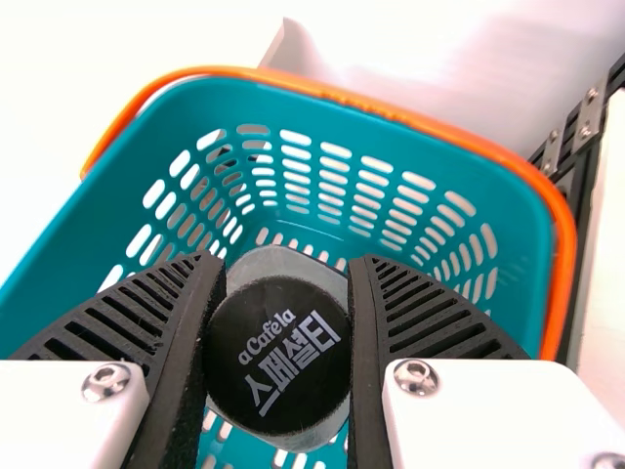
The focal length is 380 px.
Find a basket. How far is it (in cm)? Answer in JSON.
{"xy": [241, 160], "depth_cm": 33.5}
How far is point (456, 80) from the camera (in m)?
0.573
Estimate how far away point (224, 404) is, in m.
0.094
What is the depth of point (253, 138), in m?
0.315
